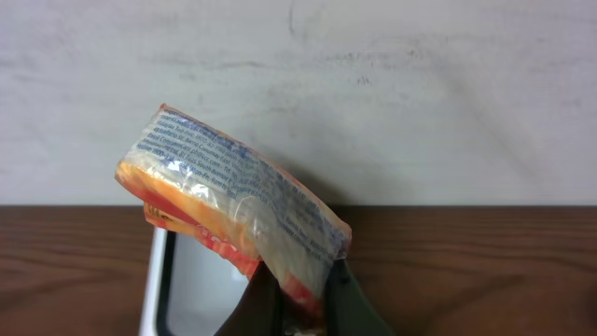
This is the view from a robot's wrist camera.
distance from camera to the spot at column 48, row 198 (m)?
0.268 m.
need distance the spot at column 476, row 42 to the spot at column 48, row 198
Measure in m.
0.350 m.
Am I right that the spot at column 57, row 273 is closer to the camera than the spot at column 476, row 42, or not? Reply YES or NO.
NO.
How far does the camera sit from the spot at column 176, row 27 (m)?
0.159 m.
